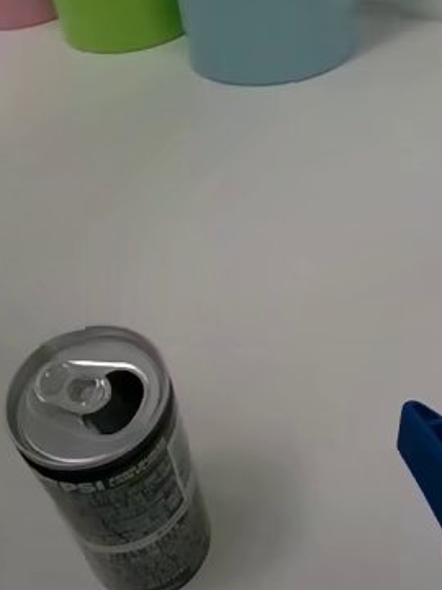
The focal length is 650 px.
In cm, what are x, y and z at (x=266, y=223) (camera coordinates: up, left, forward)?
(4.4, -2.7, 39.9)

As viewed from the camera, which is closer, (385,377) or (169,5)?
(385,377)

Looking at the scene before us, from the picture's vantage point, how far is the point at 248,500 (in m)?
0.28

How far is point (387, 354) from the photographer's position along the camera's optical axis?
321 millimetres

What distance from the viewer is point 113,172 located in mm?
456

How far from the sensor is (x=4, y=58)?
2.058 ft

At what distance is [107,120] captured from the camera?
0.51 meters

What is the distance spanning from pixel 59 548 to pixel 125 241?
19.2 cm

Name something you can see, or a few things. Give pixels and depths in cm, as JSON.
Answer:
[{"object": "can", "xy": [112, 462], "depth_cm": 18.3}]

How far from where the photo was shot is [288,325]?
1.118ft

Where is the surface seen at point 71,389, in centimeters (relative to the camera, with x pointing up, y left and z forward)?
(-2.9, 4.7, 20.0)

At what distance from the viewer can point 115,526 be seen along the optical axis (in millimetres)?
205

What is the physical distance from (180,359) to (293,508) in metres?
0.10

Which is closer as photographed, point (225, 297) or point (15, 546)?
point (15, 546)

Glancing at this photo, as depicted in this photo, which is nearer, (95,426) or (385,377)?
(95,426)

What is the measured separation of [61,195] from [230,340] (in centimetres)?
18.4

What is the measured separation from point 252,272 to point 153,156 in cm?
14.7

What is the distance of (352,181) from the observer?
41.8cm
